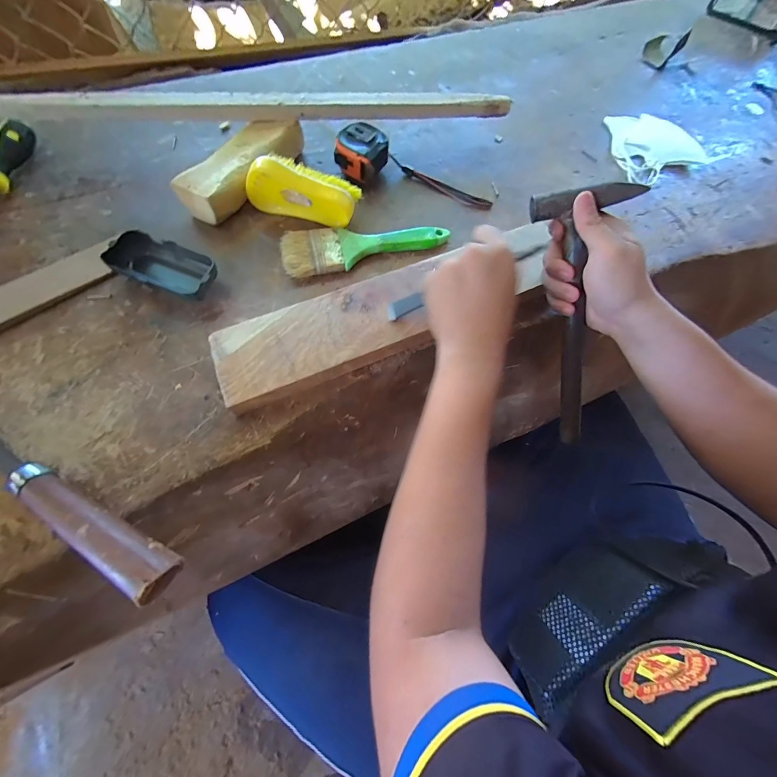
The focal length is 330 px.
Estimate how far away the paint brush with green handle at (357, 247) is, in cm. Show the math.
Opposite edges: (281, 255), (448, 241)
Real size across the view: about 20.0 cm
Apparent size = sqrt((448 - 281)^2 + (255 - 241)^2) = 168 px
Depth = focal length * real size / apparent size = 330 * 20.0 / 168 = 39.3 cm
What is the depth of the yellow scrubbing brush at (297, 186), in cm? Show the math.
Opposite edges: (247, 174), (353, 214)
Real size across the view: about 13.3 cm
Apparent size = sqrt((353 - 247)^2 + (214 - 174)^2) = 113 px
Depth = focal length * real size / apparent size = 330 * 13.3 / 113 = 38.8 cm
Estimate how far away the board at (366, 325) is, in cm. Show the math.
Opposite edges: (216, 377), (541, 262)
Real size across the view: about 36.2 cm
Apparent size = sqrt((541 - 216)^2 + (377 - 262)^2) = 345 px
Depth = focal length * real size / apparent size = 330 * 36.2 / 345 = 34.6 cm
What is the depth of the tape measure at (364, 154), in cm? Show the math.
Opposite edges: (361, 121), (361, 185)
Real size across the view: about 8.4 cm
Apparent size = 185 - 121 = 64 px
Depth = focal length * real size / apparent size = 330 * 8.4 / 64 = 43.3 cm
